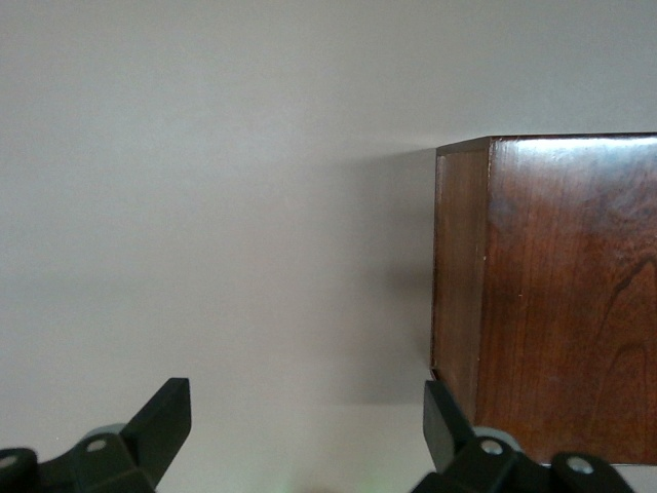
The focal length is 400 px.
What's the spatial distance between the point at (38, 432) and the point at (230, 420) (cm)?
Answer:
around 33.3 cm
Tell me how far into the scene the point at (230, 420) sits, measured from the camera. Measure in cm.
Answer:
around 66.2 cm
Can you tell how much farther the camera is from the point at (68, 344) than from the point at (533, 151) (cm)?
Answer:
around 28.1 cm
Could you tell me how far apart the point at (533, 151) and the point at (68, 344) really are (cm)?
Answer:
around 71.8 cm
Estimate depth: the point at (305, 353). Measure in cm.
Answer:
around 63.5 cm
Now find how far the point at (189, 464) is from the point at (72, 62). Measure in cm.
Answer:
around 66.0 cm
